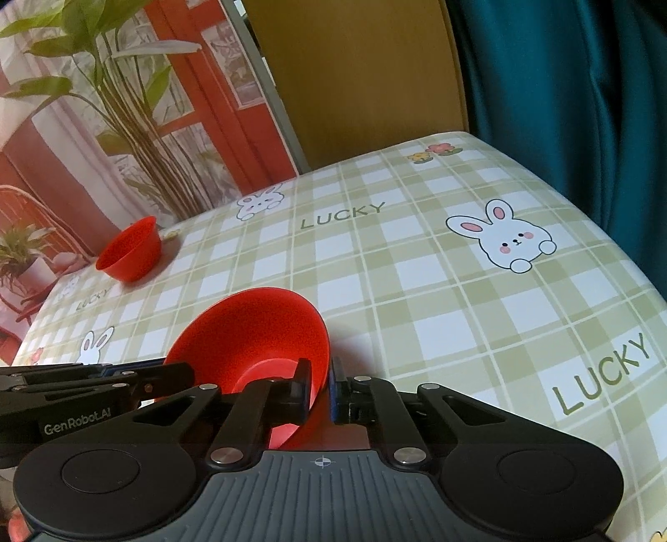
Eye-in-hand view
Query: Calculate the distance from the surface at (519, 320) to the surface at (557, 231). Measure in centimetres.
Result: 11.8cm
Query: Between the surface at (519, 320) and the surface at (557, 231), how much farther out is the latter in centimetres?
Result: 3.9cm
Query: What's the spatial distance between the surface at (495, 166) and the surface at (273, 158) in centimetres?
Result: 34.5cm
